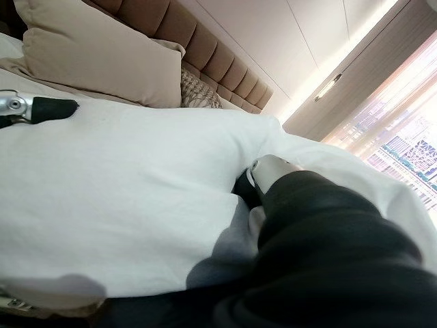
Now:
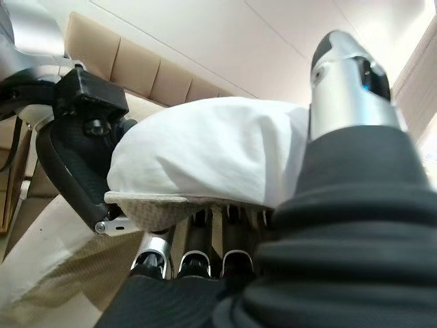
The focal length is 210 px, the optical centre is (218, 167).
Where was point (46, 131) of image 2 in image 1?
out of view
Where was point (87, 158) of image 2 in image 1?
out of view
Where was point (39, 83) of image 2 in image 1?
out of view
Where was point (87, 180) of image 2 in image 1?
out of view
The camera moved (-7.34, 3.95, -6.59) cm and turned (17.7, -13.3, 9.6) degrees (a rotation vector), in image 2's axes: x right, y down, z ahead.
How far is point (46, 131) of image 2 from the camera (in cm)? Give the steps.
In image 1: out of view, so can't triangulate
Depth by eye ≈ 18.0 cm
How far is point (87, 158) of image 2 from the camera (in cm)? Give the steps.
In image 1: out of view, so can't triangulate
Depth by eye ≈ 19.1 cm
